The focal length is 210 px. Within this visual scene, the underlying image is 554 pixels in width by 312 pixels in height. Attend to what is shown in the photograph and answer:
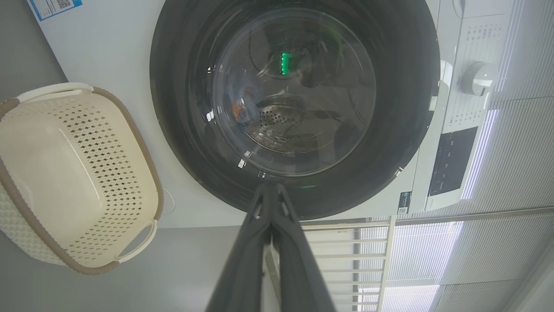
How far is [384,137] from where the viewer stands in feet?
1.253

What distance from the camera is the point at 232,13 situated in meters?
0.318

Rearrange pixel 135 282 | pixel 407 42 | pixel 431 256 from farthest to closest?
pixel 431 256, pixel 135 282, pixel 407 42

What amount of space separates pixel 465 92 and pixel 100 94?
25.73 inches

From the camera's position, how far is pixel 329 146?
41.9 centimetres

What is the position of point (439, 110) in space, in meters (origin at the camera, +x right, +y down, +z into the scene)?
(0.294, -0.106, 0.380)

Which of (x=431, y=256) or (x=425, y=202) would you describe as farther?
(x=431, y=256)

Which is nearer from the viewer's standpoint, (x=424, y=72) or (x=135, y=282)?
(x=424, y=72)

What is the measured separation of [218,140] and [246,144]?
0.196ft

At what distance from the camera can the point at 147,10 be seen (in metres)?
0.336

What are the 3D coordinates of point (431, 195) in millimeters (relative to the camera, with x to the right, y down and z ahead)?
(346, 62, 474)

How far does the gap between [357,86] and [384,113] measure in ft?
0.224

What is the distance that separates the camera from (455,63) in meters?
0.343

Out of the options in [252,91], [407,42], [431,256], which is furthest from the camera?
[431,256]

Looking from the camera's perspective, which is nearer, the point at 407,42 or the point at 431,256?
the point at 407,42

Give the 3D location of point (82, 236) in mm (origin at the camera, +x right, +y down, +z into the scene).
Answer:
(-405, 140, 413)

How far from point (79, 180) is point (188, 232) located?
442mm

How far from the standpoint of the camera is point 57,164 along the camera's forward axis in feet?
1.317

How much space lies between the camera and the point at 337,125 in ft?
1.313

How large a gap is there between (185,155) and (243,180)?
0.125 m

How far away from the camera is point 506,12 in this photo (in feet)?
1.001

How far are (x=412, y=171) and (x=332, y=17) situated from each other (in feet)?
1.101

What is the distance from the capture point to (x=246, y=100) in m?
0.400
